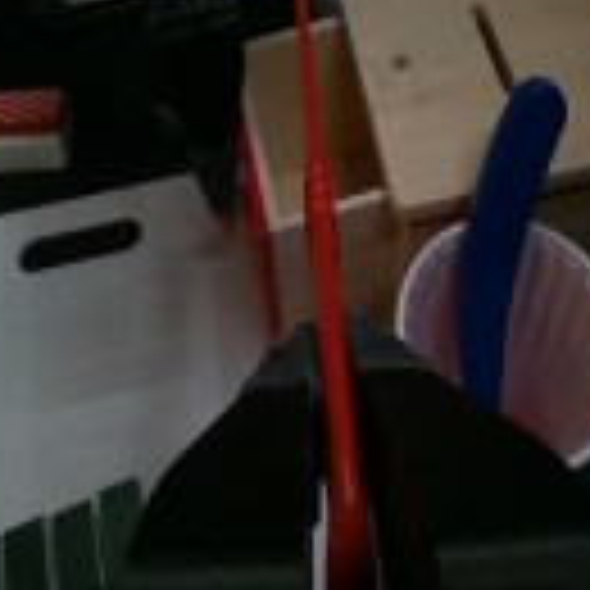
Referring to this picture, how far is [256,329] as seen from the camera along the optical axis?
1.433 feet

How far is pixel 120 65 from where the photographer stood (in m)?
0.558

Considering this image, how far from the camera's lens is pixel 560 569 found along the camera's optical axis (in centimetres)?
7.2

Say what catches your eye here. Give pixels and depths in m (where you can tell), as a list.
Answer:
- red knife (319, 201)
- dark green sushi roll (52, 578): 0.338 m
- blue knife (519, 179): 0.311 m
- red cup (510, 351): 0.362 m
- red-and-white toy (11, 120): 0.492 m
- wooden box (465, 74): 0.375 m

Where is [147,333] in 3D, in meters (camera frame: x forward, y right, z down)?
(0.441, -0.091, 0.018)

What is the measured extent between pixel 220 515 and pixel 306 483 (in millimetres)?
12

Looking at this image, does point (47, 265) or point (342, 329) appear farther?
point (47, 265)

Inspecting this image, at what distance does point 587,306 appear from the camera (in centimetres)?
31.6

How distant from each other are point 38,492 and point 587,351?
0.292 m

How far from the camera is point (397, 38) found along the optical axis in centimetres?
39.2

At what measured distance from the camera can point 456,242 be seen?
33.2cm

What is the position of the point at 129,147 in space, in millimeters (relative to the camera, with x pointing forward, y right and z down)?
(516, -121, -81)

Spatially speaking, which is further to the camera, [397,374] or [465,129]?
[465,129]

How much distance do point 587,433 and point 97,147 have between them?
0.368 m

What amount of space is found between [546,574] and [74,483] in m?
0.362

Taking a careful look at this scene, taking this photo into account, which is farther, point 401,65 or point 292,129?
point 292,129

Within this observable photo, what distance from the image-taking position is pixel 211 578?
0.072 meters

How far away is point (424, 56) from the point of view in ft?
1.256
